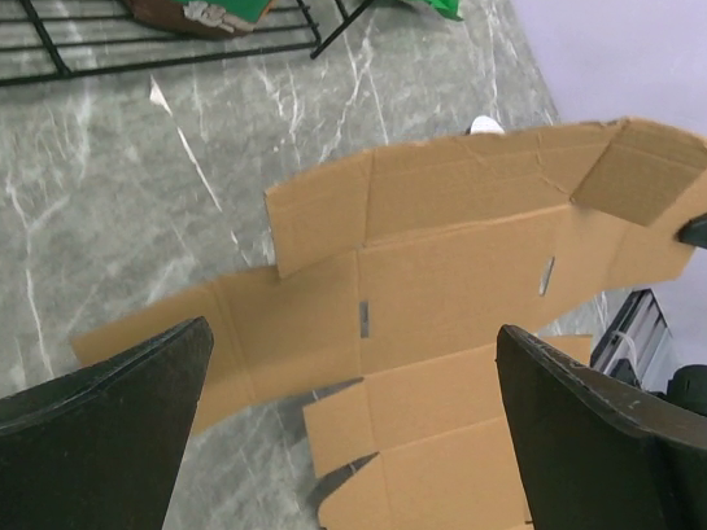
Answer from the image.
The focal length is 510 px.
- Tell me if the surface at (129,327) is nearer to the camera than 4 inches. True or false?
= false
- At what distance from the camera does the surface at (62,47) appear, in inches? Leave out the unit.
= 12.2
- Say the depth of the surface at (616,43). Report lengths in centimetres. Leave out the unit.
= 70.3
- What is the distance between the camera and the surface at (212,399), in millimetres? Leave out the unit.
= 256
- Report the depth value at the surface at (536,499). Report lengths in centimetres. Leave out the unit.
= 11.1
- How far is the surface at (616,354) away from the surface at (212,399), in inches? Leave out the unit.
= 24.0
